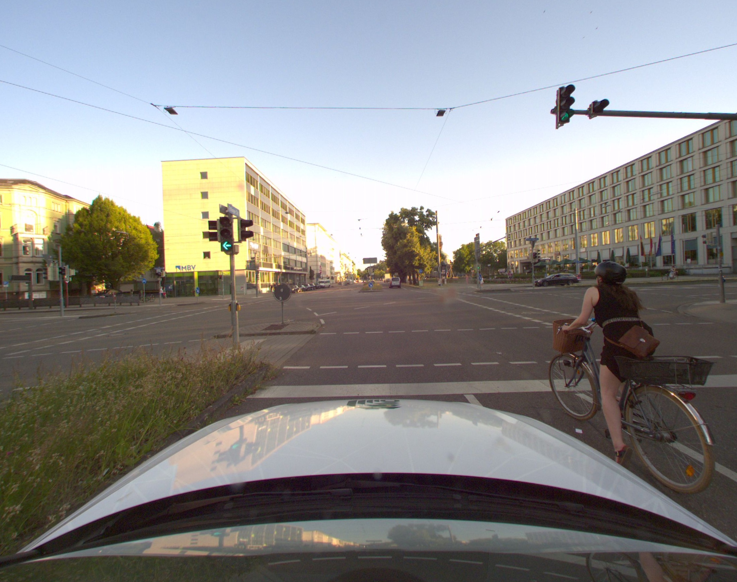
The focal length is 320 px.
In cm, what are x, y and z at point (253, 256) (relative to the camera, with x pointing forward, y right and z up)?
(5649, -2025, 604)

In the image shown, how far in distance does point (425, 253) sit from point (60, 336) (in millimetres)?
50782

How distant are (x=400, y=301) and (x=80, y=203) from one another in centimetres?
6002

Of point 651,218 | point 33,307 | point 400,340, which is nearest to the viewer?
point 400,340

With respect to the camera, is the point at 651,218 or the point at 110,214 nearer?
the point at 110,214

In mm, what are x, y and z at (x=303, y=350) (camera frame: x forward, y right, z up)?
(7521, -1505, -1344)

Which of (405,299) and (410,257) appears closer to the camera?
(405,299)

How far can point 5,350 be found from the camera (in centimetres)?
1056

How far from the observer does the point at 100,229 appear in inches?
1788

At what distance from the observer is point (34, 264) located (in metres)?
44.4

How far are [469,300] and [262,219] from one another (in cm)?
5181

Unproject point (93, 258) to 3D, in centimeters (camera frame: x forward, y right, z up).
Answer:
(4479, -3837, 453)

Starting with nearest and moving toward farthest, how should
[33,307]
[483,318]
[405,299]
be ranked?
[483,318] < [405,299] < [33,307]

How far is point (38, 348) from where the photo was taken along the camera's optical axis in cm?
1060

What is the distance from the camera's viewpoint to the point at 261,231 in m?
60.8

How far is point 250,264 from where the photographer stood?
46355 mm

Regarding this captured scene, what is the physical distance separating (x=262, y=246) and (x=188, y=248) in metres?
12.3

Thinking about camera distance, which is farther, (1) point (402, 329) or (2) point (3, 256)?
(2) point (3, 256)

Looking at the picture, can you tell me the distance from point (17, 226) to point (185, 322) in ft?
164

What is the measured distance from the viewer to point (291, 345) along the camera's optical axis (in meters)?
8.06

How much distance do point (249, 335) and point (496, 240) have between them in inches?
1316

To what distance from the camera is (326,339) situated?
29.3 ft

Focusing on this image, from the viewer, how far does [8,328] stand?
54.6ft
